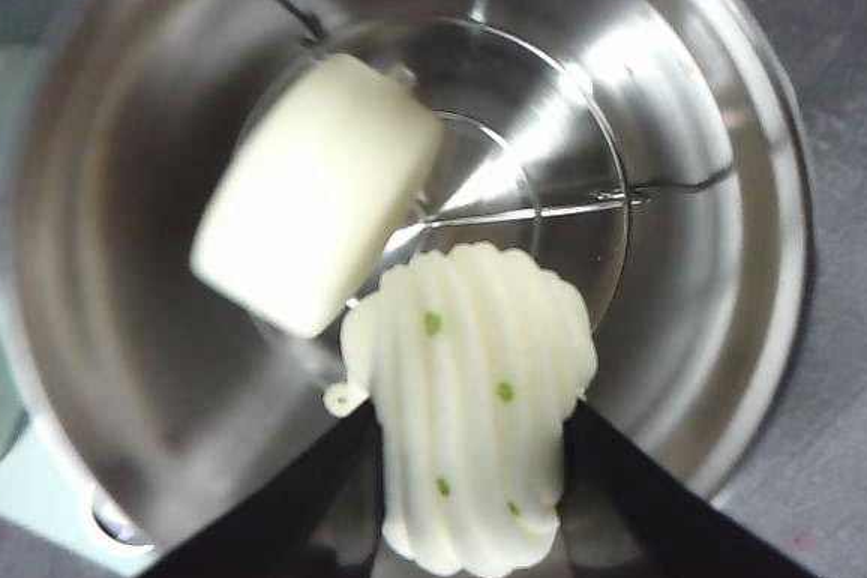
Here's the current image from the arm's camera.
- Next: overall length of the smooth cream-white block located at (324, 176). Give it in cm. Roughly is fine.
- about 6 cm
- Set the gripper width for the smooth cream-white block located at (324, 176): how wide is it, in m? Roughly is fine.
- about 0.04 m
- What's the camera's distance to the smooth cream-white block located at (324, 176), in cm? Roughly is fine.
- about 14 cm
